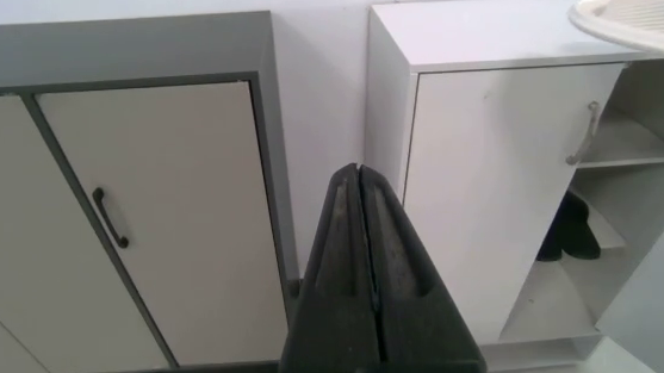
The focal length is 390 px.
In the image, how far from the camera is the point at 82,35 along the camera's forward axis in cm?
55.8

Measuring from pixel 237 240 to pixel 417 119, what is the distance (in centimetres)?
30.5

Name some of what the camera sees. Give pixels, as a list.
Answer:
- metal handle (590, 132)

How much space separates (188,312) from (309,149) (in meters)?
0.39

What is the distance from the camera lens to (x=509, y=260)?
2.139ft

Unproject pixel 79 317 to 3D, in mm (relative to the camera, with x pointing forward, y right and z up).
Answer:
(643, -426, -221)

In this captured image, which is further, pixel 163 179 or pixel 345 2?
pixel 345 2

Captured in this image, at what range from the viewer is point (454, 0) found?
628 mm

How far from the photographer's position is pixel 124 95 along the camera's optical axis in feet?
1.38

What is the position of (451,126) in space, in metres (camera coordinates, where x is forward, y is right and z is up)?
(0.476, 0.144, 0.072)

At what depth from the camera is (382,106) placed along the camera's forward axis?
59.1cm

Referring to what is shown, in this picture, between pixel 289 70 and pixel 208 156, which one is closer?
pixel 208 156

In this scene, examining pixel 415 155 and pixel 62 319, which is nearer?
pixel 415 155

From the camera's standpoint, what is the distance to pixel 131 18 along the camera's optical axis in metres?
0.63

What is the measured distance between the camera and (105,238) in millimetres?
542

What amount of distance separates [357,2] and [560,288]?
0.75 m

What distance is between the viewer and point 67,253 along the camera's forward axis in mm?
551

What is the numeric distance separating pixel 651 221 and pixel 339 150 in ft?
1.81
